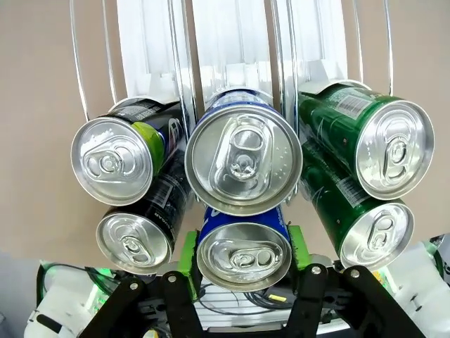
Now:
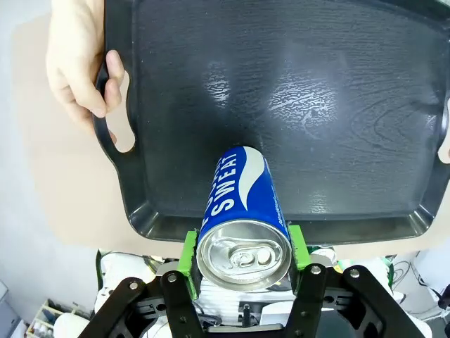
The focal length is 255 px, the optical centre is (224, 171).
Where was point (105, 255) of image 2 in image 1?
[49, 269]
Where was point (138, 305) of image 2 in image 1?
on the gripper
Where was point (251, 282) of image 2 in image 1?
moved
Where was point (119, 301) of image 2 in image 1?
on the gripper
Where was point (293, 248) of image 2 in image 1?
on the gripper
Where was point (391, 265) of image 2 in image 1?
[436, 252]
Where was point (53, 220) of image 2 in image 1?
out of view
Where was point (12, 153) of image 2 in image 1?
out of view
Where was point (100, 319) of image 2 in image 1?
on the gripper
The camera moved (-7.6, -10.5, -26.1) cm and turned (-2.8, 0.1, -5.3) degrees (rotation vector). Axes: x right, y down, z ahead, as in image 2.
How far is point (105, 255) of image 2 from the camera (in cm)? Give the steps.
Same point in image 1: (49, 269)
Lens distortion: too large to triangulate
Estimated depth ≈ 80.6 cm
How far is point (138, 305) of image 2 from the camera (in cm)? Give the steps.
Same point in image 1: it moves with the camera, so can't triangulate
Estimated depth ≈ 9.8 cm
